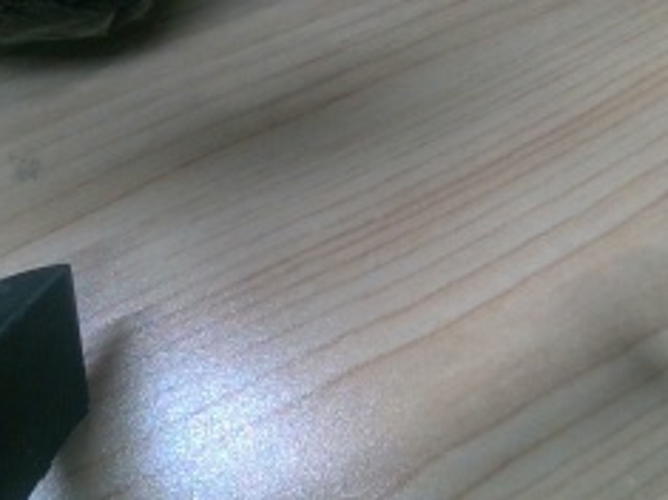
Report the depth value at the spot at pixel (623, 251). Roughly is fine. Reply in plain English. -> From the viewpoint of this photo, the spot at pixel (623, 251) is 0.11 metres away.
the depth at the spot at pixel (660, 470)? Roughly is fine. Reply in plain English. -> The depth at the spot at pixel (660, 470) is 0.10 metres.
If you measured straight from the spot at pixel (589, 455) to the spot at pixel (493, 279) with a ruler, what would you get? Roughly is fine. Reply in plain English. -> The distance separating the spot at pixel (589, 455) and the spot at pixel (493, 279) is roughly 0.03 metres.
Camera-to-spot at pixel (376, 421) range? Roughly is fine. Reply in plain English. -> From the viewpoint of this photo, the spot at pixel (376, 421) is 0.10 metres away.
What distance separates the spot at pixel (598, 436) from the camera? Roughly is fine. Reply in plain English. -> The z-distance from the camera to the spot at pixel (598, 436) is 0.10 metres.
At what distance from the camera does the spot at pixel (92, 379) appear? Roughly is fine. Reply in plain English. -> The distance from the camera to the spot at pixel (92, 379) is 0.10 metres.
